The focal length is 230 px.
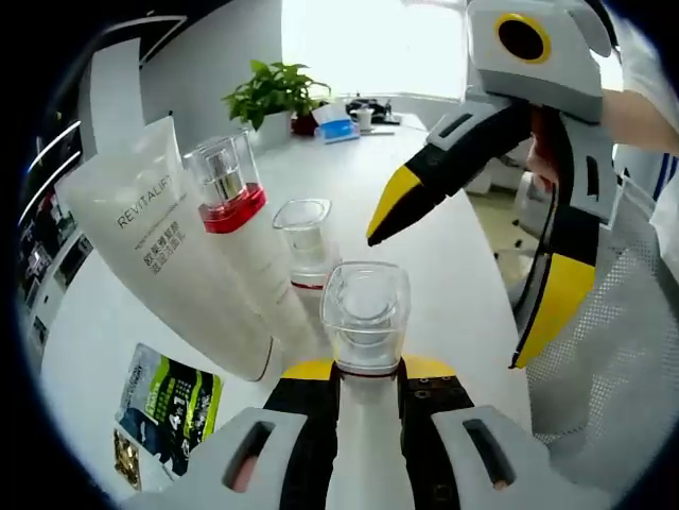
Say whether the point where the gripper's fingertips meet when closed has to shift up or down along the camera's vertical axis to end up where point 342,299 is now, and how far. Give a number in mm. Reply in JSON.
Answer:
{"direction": "up", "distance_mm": 38}

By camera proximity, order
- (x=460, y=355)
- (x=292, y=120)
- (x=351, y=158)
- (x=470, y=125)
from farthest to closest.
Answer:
(x=292, y=120)
(x=351, y=158)
(x=460, y=355)
(x=470, y=125)

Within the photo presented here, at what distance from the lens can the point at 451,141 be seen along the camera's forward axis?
0.349 feet

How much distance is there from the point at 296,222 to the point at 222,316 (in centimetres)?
6.0

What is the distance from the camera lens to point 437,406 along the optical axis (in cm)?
6.3

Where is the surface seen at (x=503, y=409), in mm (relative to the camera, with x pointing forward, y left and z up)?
(124, -114, -119)

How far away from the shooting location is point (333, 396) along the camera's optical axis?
0.077m

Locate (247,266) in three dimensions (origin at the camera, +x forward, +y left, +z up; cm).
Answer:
(11.6, 6.5, -0.3)

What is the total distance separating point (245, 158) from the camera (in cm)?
10.3

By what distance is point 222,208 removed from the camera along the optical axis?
0.099 m

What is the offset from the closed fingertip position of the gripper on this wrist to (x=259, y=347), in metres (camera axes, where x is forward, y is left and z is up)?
(0.000, 0.062, -0.004)

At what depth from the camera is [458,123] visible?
0.105 m

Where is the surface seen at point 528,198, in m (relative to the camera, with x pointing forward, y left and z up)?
(0.902, -0.878, 0.330)

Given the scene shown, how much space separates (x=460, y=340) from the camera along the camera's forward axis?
0.176m

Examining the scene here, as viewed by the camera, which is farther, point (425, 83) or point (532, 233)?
point (425, 83)

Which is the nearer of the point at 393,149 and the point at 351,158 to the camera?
the point at 351,158

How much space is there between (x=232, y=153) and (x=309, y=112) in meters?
0.846

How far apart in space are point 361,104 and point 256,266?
1.204 meters

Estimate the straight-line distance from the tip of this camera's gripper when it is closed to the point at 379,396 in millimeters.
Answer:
58

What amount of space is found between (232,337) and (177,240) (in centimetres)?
6.0

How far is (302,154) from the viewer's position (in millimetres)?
587

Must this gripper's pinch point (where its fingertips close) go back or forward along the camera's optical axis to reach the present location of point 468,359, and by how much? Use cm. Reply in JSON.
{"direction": "forward", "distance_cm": 3.8}

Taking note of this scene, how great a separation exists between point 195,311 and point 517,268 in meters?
1.558

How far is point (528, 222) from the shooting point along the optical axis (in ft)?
3.026

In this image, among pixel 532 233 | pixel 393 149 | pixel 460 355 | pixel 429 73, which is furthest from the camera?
pixel 429 73

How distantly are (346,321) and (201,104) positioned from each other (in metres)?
2.955

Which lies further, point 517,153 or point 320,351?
point 517,153
